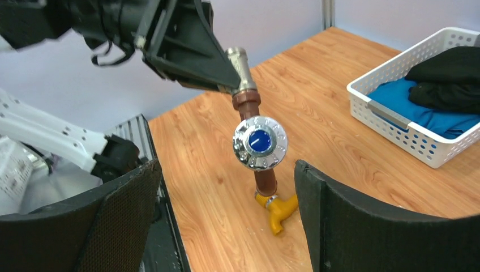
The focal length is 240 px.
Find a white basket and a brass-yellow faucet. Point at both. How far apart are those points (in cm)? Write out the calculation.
White basket: pixel (432, 148), depth: about 39.0 cm
Brass-yellow faucet: pixel (281, 208), depth: about 42.0 cm
Gap across the image: about 26.3 cm
Depth gap = 42.0 - 39.0 = 3.0 cm
Total distance = sqrt(gap across the image^2 + depth gap^2) = sqrt(26.3^2 + 3.0^2) = 26.5 cm
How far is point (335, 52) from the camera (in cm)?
73.1
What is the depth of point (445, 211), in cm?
36.9
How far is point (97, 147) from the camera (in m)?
0.45
